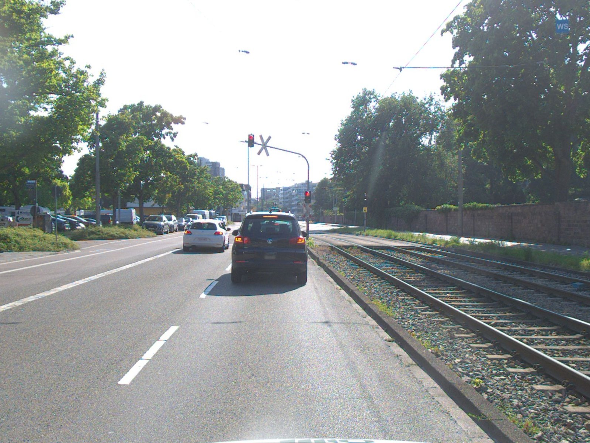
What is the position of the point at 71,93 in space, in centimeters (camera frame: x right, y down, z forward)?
(-1030, -562, 2742)

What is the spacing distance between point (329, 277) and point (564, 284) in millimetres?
5815

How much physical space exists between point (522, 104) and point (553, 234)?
742 centimetres

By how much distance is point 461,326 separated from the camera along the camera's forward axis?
28.8 ft

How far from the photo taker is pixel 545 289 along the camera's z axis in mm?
13228

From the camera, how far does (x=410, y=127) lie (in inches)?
3142

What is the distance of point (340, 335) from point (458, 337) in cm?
162

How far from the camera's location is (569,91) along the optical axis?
2815 centimetres

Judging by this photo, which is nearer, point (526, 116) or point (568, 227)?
point (526, 116)

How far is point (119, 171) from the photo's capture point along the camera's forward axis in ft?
157

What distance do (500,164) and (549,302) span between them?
79.5 feet

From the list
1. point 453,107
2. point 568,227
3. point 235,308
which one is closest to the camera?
point 235,308

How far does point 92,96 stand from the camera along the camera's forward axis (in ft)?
92.8

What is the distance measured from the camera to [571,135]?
3063 cm

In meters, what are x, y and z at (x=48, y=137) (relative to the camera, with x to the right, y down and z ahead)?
(-12.45, -4.03, 30.07)

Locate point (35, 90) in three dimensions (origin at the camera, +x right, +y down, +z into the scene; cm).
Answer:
(-1151, -554, 2642)

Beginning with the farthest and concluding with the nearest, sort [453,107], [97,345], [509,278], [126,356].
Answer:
[453,107] > [509,278] > [97,345] > [126,356]

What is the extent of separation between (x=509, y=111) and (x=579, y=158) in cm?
741

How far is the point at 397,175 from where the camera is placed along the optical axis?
74279 mm

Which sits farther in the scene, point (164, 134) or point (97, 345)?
point (164, 134)

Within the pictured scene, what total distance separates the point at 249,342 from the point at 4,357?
2.74 meters

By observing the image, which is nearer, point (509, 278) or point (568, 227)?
point (509, 278)

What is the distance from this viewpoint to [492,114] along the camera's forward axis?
2798 centimetres
